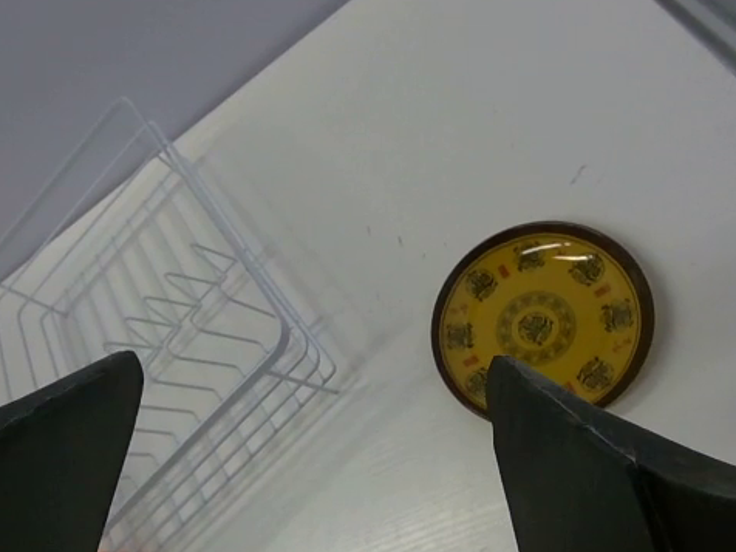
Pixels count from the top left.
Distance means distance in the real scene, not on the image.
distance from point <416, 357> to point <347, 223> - 6.0 inches
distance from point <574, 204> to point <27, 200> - 26.5 inches
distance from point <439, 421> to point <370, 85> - 13.5 inches
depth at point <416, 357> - 18.6 inches
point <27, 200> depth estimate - 30.1 inches
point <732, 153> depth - 16.4 inches
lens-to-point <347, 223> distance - 22.0 inches
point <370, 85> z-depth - 24.1 inches
